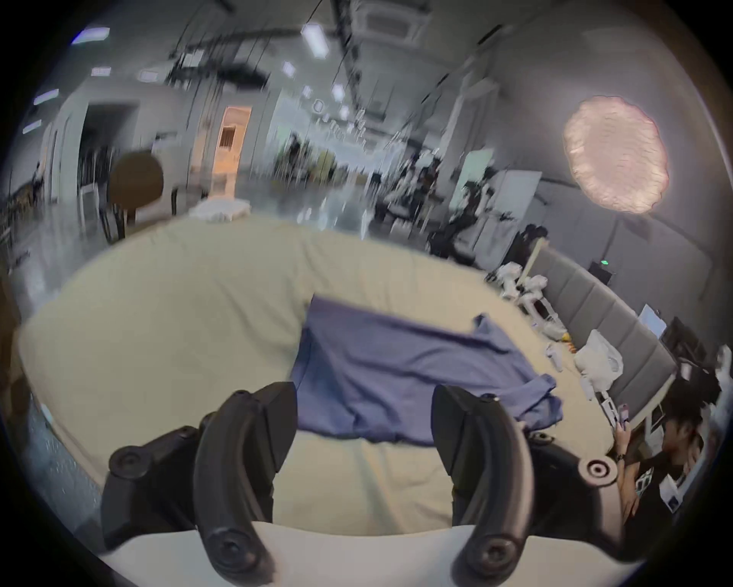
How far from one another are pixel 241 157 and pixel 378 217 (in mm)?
5225

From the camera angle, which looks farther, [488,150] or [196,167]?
[196,167]

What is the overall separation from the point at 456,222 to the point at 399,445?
2.939 m

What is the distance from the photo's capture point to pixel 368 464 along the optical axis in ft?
0.718

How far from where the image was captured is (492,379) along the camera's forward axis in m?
0.427

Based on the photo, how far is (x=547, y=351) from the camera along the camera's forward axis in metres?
0.610

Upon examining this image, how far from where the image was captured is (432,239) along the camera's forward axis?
9.187 feet

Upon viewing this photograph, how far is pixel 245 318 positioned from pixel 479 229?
13.035ft

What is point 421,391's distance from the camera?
35.0cm

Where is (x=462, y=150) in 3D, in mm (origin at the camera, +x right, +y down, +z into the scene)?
(2655, -4019, 4802)

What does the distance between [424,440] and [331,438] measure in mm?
136

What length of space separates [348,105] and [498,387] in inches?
324.38

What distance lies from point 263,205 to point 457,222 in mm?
2952

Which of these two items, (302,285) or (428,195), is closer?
(302,285)

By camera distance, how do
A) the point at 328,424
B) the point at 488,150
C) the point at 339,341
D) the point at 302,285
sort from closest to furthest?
the point at 328,424 → the point at 339,341 → the point at 302,285 → the point at 488,150

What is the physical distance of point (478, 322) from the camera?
629mm

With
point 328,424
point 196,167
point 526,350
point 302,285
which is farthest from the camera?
point 196,167

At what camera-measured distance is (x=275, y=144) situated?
17.525 feet

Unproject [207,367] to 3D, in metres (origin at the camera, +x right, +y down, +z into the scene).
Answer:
(-0.239, 0.109, 0.255)

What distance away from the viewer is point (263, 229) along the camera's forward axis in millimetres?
774

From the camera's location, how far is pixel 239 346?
31.1 cm

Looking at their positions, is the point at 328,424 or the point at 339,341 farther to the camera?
the point at 339,341

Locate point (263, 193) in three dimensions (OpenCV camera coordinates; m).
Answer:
(-2.114, -2.070, 3.802)
